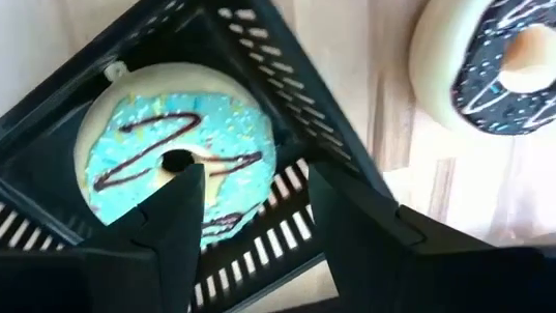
how far do the fingers have to go forward to get to the black basket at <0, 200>
Reply in plain English.
=> About 34 mm along the axis.
L/R offset to the black basket from the tips? Reply in plain English.
=> Approximately 116 mm left.
to point at the mint-frosted donut at <175, 116> how must the gripper move in left right and up down
Reply in plain English.
=> Go 28 mm left and 22 mm up.
wrist camera: gripper needs up or down to point at the black basket? Reply in plain English.
=> It has to go down to point at the black basket.
